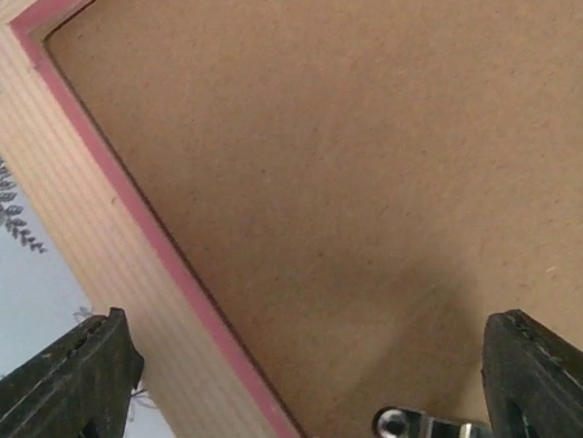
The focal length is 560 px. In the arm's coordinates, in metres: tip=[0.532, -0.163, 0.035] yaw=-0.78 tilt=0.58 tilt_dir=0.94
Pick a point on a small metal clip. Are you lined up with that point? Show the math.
Small metal clip: pixel (408, 430)
Spot straight below the gripper: (312, 328)
Gap right in the image ~ 0.018 m
Gap up in the image ~ -0.018 m
Image right, in the arm's axes = (cos(yaw), sin(yaw)) = (cos(-0.78), sin(-0.78)) = (0.711, -0.703)
Image up, in the arm's axes = (-sin(yaw), cos(yaw)) = (0.703, 0.711)
Move = gap right * image right + gap up * image up = 0.018 * (0.711, -0.703) + (-0.018) * (0.703, 0.711) = (0.000, -0.025) m
Target = tip + move = (0.532, -0.163) + (0.000, -0.025) = (0.532, -0.188) m
Length of the move = sqrt(0.000**2 + (-0.025)**2) = 0.025 m
Lined up (within 0.02 m)? 0.025 >= 0.02, so no
